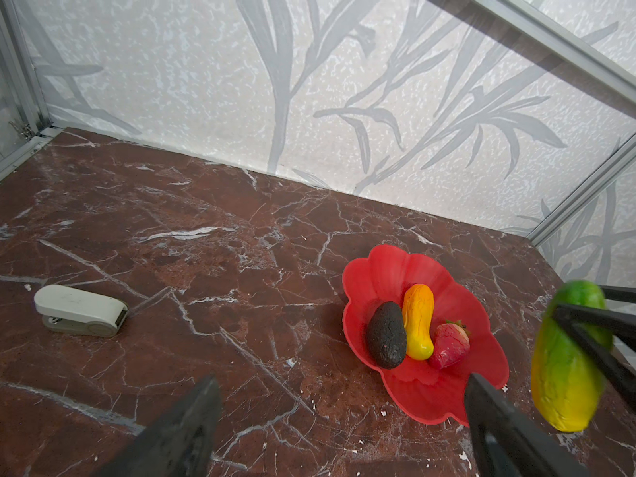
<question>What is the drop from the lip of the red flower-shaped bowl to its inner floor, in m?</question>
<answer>0.045</answer>
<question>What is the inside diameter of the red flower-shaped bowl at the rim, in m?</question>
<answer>0.232</answer>
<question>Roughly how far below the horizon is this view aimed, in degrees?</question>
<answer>42</answer>
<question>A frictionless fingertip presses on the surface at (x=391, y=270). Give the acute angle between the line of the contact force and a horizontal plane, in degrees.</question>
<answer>44</answer>
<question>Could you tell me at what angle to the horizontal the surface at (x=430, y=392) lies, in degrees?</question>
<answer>30</answer>
